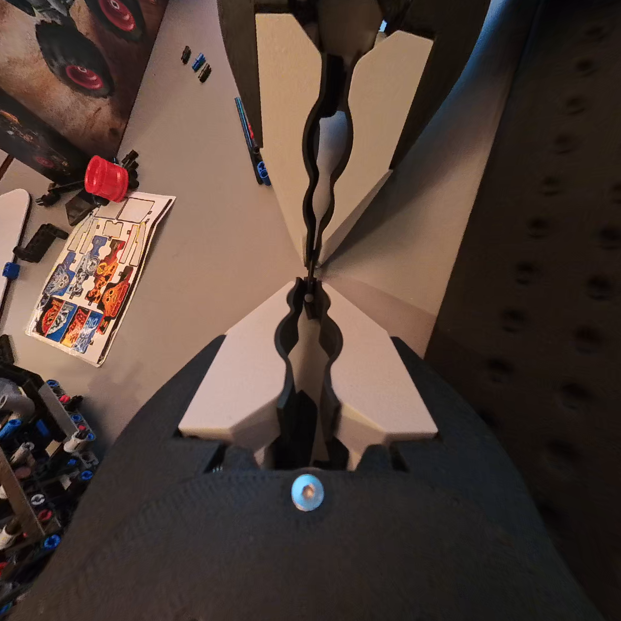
Could you tell me how far apart the grey bench at (200,234) and pixel (9,515) really are? Looks like 7.1 inches.
Please tell me whether the grey bench at (200,234) or pixel (9,515) is farther from the camera. It's the grey bench at (200,234).
Range to pixel (564,251)? It's 4.2 inches away.
What's the distance to pixel (156,386) from the camera position? Close to 6.8 inches.
Roughly how far is pixel (564,251) from pixel (156,386) in the actual scene? The distance is about 9.0 inches.
So how far away from us is pixel (22,57) in this picture? It's roughly 7.5 inches from the lens.
Can you tell how far pixel (238,333) is from the camera? Roughly 3.7 inches.
